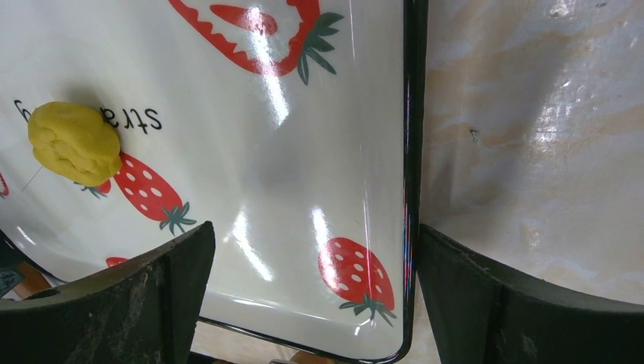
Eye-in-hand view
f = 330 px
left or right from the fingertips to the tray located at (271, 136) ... left
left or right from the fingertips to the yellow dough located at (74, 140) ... left
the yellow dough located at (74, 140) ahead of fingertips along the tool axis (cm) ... 3
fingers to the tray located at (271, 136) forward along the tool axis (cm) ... 3
